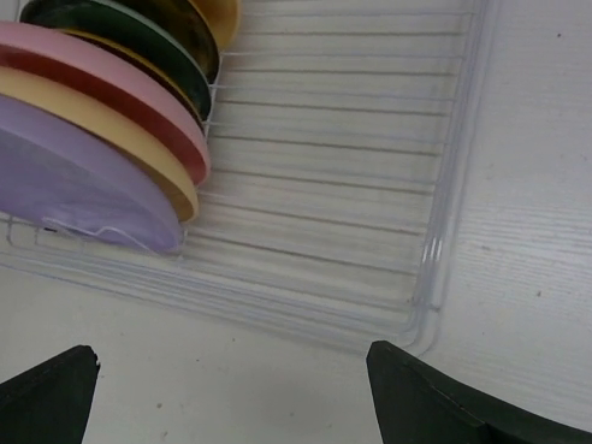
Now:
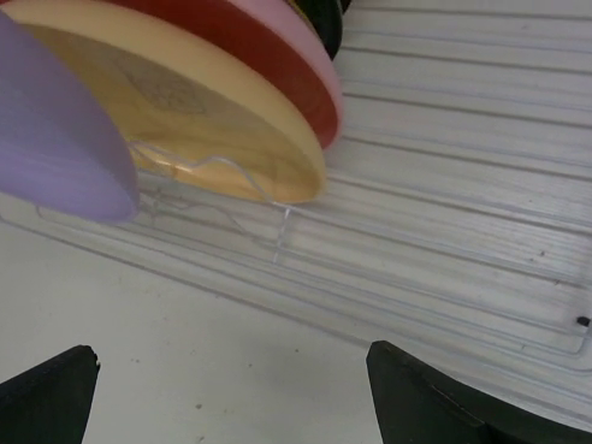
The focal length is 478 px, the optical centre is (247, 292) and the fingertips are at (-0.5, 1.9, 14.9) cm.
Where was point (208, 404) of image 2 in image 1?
[167, 403]
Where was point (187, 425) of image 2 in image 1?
[150, 424]
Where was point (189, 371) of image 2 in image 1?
[146, 375]
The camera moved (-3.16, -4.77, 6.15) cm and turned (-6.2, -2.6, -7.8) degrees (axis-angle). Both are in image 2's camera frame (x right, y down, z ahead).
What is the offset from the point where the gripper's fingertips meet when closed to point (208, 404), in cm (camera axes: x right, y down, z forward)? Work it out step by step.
Match in image 1: (167, 403)
Lens distortion: small
Without the rotation = (167, 403) rotated by (6.2, 2.6, 7.8) degrees = (180, 339)
Parallax in y = 339 - 404 = -65 px
Pixels from centre = 339 - 292 = 47 px
Depth = (focal length × move down - pixels from centre × move ahead) / parallax = (478 × (-4.77) - 47 × 6.15) / (-65) = (-2280.06 - 289.05) / (-65) = -2569.11 / (-65) = 39.5 cm
Right of the camera = (x - centre x) × depth / focal length = (208 - 247) × 39.5 / 478 = -3.2 cm
Down from the camera = (y - centre y) × depth / focal length = (404 - 292) × 39.5 / 478 = 9.3 cm
From the fingertips = (right, down, depth) - fingertips = (-3.2, 9.3, 39.5) - (-0.5, 1.9, 14.9) = (-2.7, 7.4, 24.6) cm
If I closed now, would that point be between the fingertips? no
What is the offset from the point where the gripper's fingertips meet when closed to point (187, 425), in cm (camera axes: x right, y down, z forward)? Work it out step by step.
Match in image 1: (150, 424)
Lens distortion: small
Without the rotation = (150, 424) rotated by (6.2, 2.6, 7.8) degrees = (161, 357)
Parallax in y = 357 - 425 = -68 px
Pixels from centre = 357 - 292 = 65 px
Depth = (focal length × move down - pixels from centre × move ahead) / parallax = (478 × (-4.77) - 65 × 6.15) / (-68) = (-2280.06 - 399.75) / (-68) = -2679.81 / (-68) = 39.4 cm
Right of the camera = (x - centre x) × depth / focal length = (187 - 247) × 39.4 / 478 = -4.9 cm
Down from the camera = (y - centre y) × depth / focal length = (425 - 292) × 39.4 / 478 = 11.0 cm
From the fingertips = (right, down, depth) - fingertips = (-4.9, 11.0, 39.4) - (-0.5, 1.9, 14.9) = (-4.4, 9.1, 24.5) cm
If I closed now, would that point be between the fingertips? no
